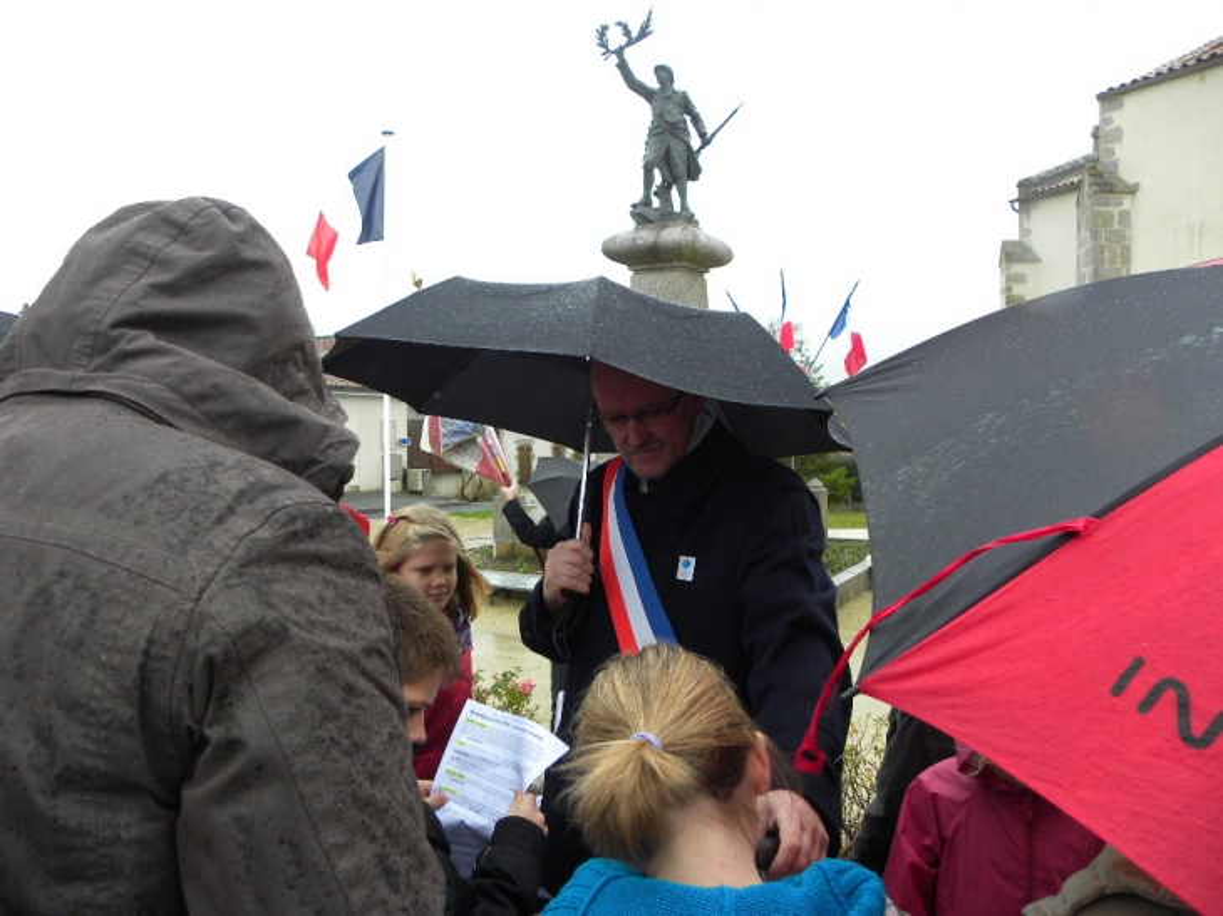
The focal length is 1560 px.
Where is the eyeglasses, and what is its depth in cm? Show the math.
Position in the image: (640, 416)
Endpoints: (600, 424), (682, 399)
Apparent size = sqrt((682 - 600)**2 + (424 - 399)**2) = 86 px
True size ~ 15.4 cm
Distance from the camera = focal length * true size / apparent size = 1560 * 15.4 / 86 = 279.3 cm
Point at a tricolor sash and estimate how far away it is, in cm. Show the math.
Position in the image: (627, 571)
Endpoints: (608, 463), (642, 648)
Apparent size = sqrt((642 - 608)**2 + (648 - 463)**2) = 188 px
True size ~ 33.4 cm
Distance from the camera = focal length * true size / apparent size = 1560 * 33.4 / 188 = 277.1 cm
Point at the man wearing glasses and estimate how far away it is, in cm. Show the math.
Position in the image: (701, 585)
Endpoints: (640, 379), (781, 871)
Apparent size = sqrt((781 - 640)**2 + (871 - 379)**2) = 512 px
True size ~ 88.5 cm
Distance from the camera = focal length * true size / apparent size = 1560 * 88.5 / 512 = 269.6 cm
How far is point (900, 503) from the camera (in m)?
2.077
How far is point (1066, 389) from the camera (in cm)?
208.1
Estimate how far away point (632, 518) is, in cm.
283.3
